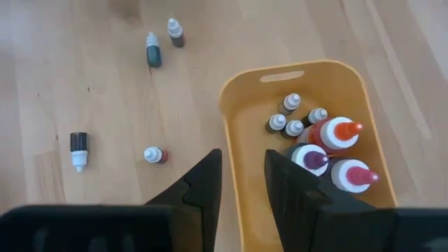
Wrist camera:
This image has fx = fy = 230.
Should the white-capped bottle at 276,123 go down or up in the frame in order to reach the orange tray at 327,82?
Up
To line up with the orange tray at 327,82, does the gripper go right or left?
Right
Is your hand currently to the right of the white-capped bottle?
No
